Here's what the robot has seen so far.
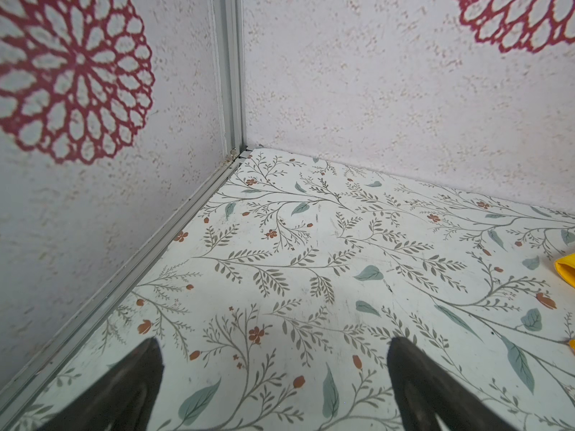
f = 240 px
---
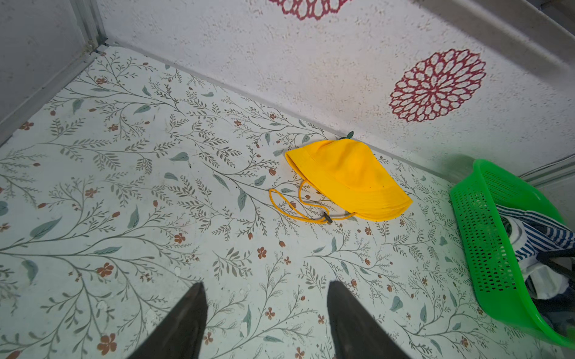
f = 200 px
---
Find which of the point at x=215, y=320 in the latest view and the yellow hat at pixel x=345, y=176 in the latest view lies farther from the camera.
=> It would be the yellow hat at pixel x=345, y=176 in the latest view.
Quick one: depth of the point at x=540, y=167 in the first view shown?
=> Around 366 millimeters.
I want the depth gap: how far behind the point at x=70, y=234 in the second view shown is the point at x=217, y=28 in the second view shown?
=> Something like 159 millimeters.
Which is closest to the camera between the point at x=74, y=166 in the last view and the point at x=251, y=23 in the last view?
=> The point at x=74, y=166 in the last view.
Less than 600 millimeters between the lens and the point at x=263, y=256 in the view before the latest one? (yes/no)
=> Yes.
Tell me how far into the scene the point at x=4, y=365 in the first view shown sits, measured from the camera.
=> The depth is 201 millimeters.
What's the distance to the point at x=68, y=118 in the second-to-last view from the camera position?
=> Around 208 millimeters.
